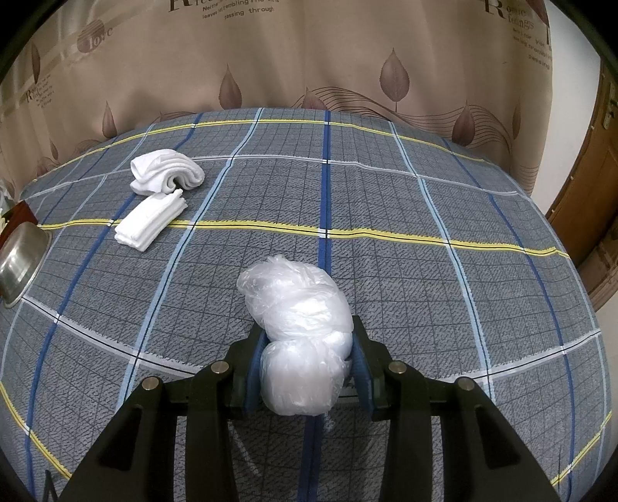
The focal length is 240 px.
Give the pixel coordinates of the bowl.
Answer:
[19, 263]

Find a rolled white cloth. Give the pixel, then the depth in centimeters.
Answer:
(166,176), 17.1 centimeters

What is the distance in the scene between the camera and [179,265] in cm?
14.8

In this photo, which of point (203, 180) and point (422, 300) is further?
point (203, 180)

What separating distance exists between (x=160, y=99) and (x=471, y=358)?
536 millimetres

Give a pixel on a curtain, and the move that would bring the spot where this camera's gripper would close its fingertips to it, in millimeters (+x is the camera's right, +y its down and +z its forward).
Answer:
(309,58), offset (1, -344, 134)

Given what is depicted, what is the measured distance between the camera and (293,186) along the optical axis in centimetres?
20.7

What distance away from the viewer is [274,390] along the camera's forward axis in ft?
0.246

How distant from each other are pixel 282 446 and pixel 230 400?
4.5cm

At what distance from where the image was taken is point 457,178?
0.249m

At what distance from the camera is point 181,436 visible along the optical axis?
0.271 ft

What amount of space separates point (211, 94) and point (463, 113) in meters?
0.444

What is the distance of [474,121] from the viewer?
11.96 inches

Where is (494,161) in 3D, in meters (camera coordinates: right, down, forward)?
(0.384, -0.207, 0.344)

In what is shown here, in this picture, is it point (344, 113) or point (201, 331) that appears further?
point (344, 113)

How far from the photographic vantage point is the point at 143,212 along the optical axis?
163 millimetres

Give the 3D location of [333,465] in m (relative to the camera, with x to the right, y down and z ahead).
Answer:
(0.012, 0.091, 0.077)

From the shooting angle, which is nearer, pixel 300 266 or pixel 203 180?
pixel 300 266

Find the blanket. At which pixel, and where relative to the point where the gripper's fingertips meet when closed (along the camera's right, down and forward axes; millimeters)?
[425, 290], offset (76, -18, 13)

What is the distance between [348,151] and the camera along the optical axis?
0.259m

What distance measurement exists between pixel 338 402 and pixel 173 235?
0.164 meters
